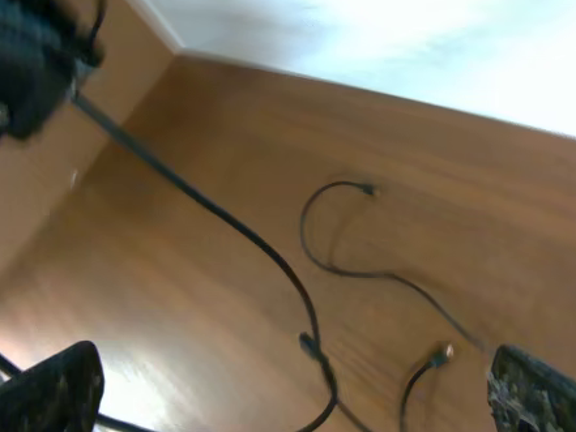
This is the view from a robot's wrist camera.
Measured from the camera, pixel <409, 259> is 580 mm away.
Between pixel <384, 423> and pixel <247, 270>, the lens is nearest to pixel <384, 423>.
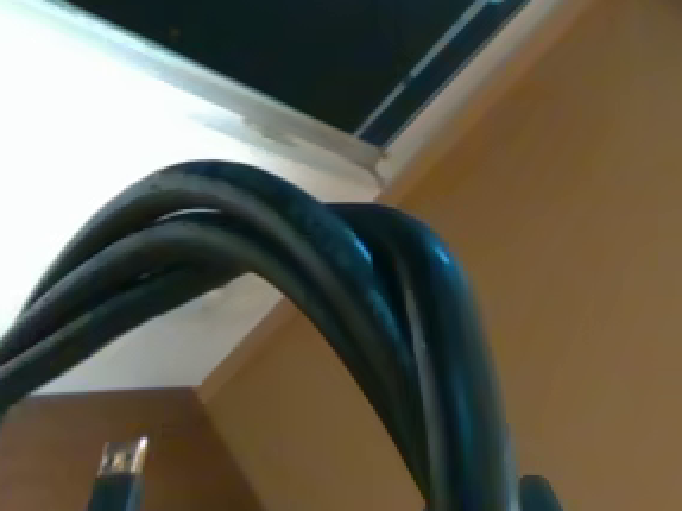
Measured from the camera, pixel <481, 505> is 70 mm away.
Between pixel <502, 348> and pixel <293, 417>, the lens is nearest to pixel <502, 348>.
